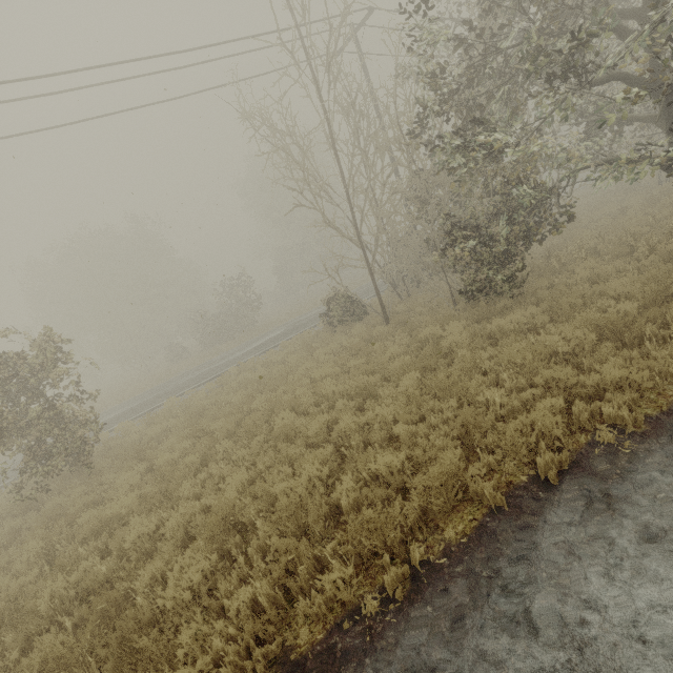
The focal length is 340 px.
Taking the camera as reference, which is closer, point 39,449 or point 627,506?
point 627,506

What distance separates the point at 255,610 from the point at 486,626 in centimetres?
266

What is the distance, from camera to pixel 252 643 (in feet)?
11.6

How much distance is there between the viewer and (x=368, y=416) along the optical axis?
694cm

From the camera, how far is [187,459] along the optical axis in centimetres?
822

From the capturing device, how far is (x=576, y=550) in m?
3.44

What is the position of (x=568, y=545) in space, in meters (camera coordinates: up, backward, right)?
(-2.18, -3.51, 2.42)

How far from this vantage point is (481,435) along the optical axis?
5.36m

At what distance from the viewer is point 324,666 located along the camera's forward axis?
332 cm

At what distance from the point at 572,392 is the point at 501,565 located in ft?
9.88

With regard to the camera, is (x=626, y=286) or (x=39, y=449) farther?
(x=39, y=449)

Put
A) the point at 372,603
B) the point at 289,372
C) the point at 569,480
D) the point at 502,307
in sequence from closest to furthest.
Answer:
the point at 372,603, the point at 569,480, the point at 502,307, the point at 289,372

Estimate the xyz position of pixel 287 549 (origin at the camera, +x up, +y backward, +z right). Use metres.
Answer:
(-2.82, -4.45, -0.65)

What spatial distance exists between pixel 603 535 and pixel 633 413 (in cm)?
187

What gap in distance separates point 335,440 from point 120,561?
437cm

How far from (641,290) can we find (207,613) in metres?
9.27

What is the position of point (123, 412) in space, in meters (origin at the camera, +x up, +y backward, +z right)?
(-4.07, -17.95, -11.36)

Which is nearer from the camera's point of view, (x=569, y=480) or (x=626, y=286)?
(x=569, y=480)

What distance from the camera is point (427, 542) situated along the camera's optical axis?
13.5 feet

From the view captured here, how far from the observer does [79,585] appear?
559 cm

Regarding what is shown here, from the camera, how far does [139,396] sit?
68.3ft

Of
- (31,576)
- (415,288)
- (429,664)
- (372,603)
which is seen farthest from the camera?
(415,288)
